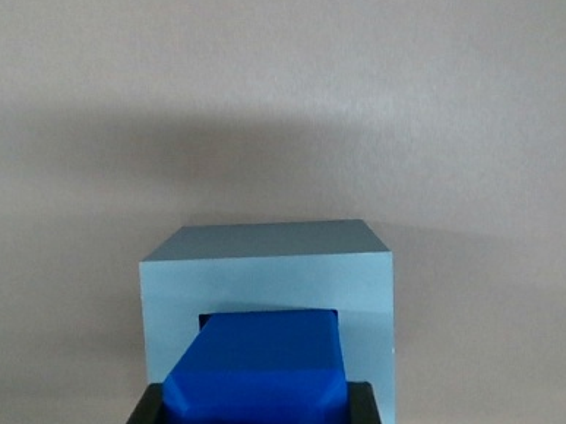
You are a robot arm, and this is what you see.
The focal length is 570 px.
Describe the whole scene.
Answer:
A bright blue block sits between two dark gripper fingers at the bottom of the picture, in front of a pale blue-gray box with a dark-edged opening in its front. The box stands against a plain, light grayish-beige surface with soft shadows, and nothing else is in view.
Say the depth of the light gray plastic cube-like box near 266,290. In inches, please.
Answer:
7.9 inches from the camera.
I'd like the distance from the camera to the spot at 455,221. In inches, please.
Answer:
10.9 inches, roughly.
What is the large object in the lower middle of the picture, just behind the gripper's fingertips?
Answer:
A pale blue-gray box
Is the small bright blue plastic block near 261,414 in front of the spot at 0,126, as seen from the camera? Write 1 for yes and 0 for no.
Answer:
1
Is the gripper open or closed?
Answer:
Closed on an object
